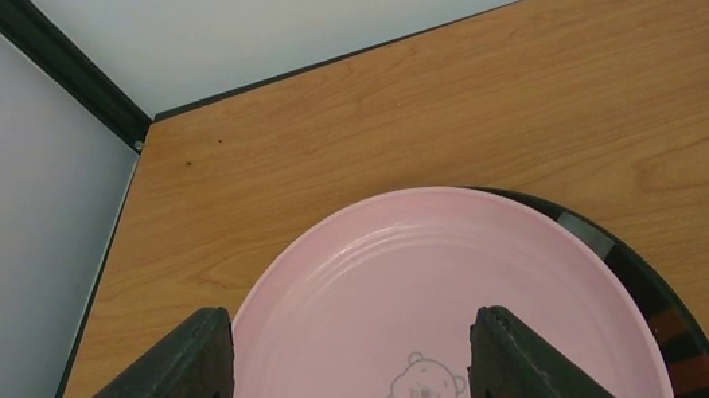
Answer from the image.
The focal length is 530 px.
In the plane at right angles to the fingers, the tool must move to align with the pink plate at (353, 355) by 0.1 in right and 5.3 in down.
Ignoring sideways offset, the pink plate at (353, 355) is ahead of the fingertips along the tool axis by 4.9 in.
